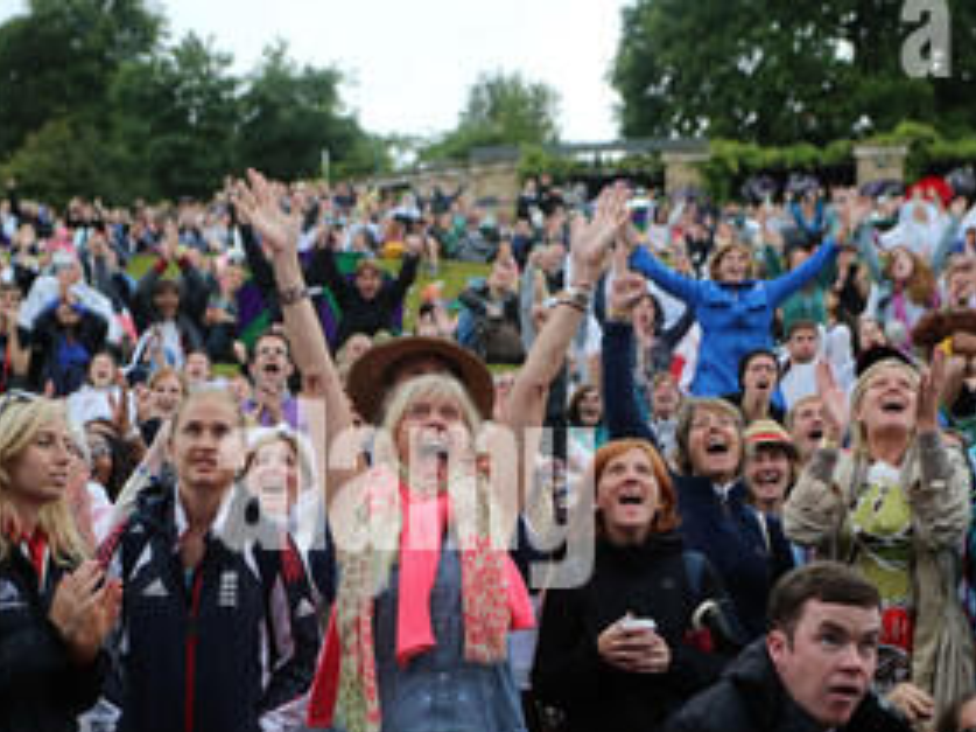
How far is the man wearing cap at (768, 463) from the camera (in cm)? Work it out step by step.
Endpoints: (772, 420), (769, 516)
Physical span ≈ 35.5 cm
Apparent span = sqrt((772 - 769)^2 + (516 - 420)^2) = 96 px
Focal length ≈ 1400 px
Distance from the camera = focal length * physical span / apparent span = 1400 * 35.5 / 96 = 517.7 cm
